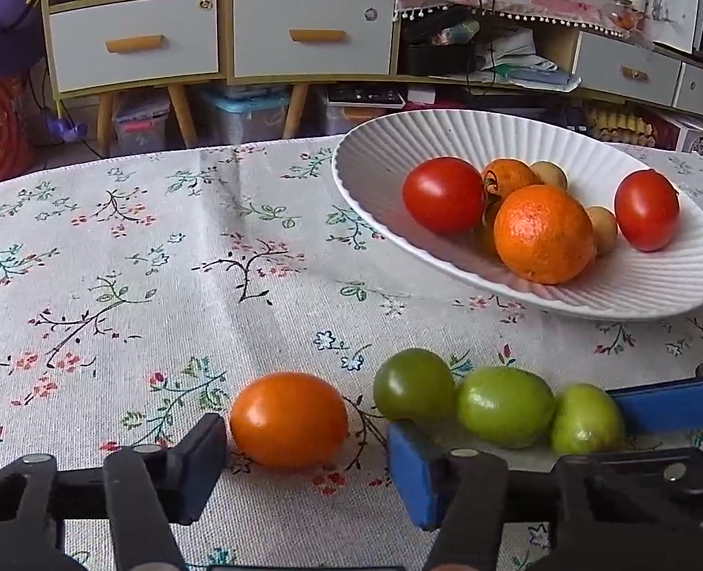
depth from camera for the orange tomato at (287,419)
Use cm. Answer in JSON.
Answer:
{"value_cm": 14.2}
